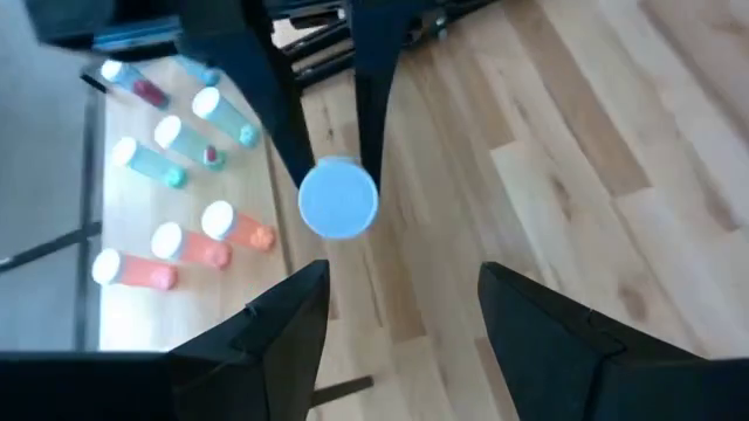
**After applying np.flipud to the image, which would appear higher, the pink bottle near [118, 268] or the white cap near [339, 199]?
A. the white cap
B. the pink bottle**
B

**Which direction would be a mistaken instruction for sliding from the white cap near [339, 199] over to the pink bottle near [118, 268] in this image, left or right?
A. left
B. right**
B

**If a cover slid in from the right edge of the image, would the pink bottle near [118, 268] be hidden after or before the white cap near [339, 199]?
A. after
B. before**
A

